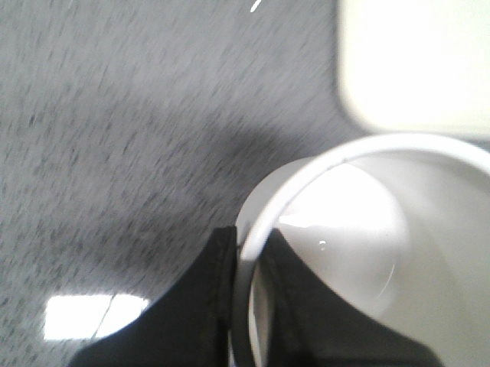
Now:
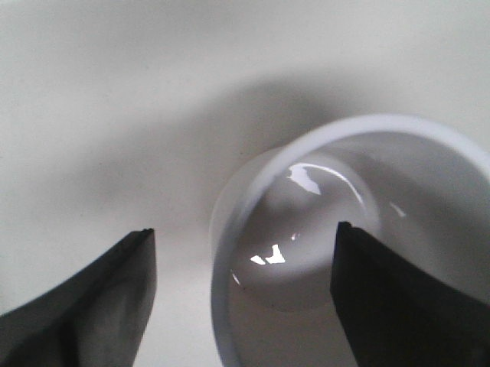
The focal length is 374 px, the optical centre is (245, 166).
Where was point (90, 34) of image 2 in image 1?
out of view
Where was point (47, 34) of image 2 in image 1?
out of view
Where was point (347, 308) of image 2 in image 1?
on the gripper
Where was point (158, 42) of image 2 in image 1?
out of view
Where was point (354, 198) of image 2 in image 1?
out of view
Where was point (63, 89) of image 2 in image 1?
out of view
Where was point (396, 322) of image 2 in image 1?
on the gripper
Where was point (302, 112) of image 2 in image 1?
out of view
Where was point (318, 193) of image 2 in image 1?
out of view
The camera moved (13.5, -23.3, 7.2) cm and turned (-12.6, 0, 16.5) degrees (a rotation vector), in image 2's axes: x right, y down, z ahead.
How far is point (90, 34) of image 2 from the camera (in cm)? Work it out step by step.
In image 1: out of view, so can't triangulate
Depth ~ 16.6 cm
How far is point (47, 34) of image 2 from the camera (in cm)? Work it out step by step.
In image 1: out of view, so can't triangulate
Depth ~ 16.3 cm
